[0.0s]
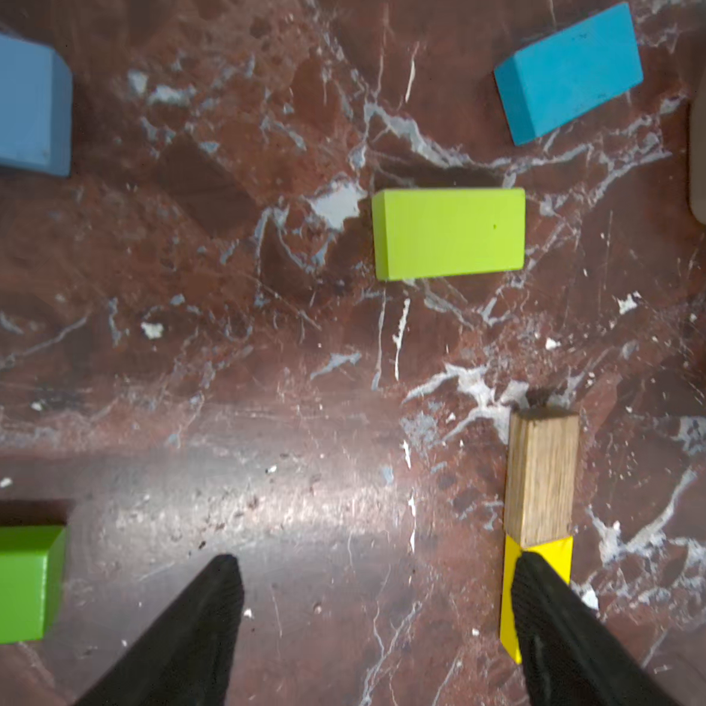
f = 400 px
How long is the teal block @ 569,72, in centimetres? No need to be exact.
Estimated 6 cm.
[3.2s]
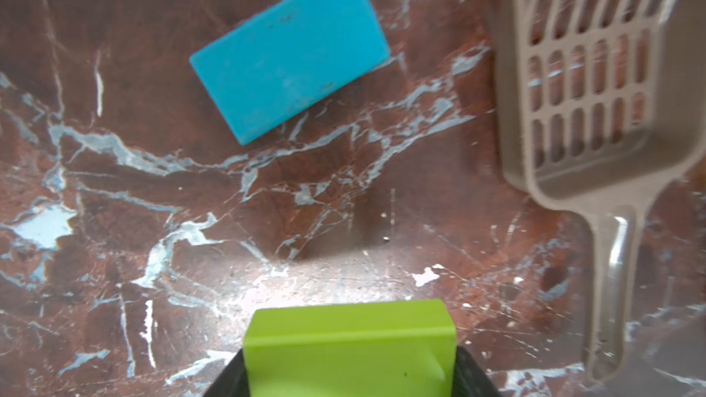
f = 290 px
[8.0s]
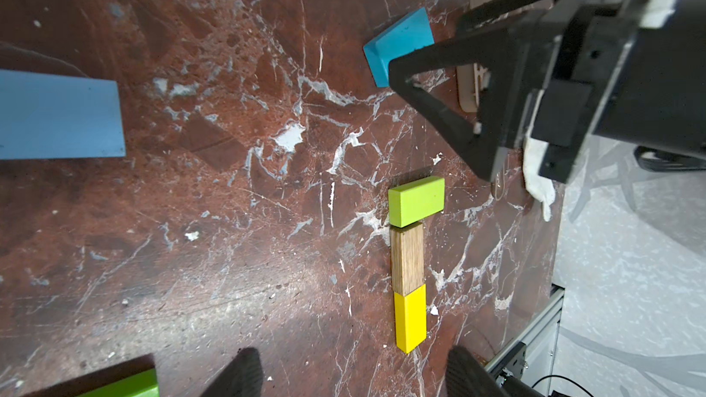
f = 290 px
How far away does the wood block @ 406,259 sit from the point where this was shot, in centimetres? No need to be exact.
It's 26 cm away.
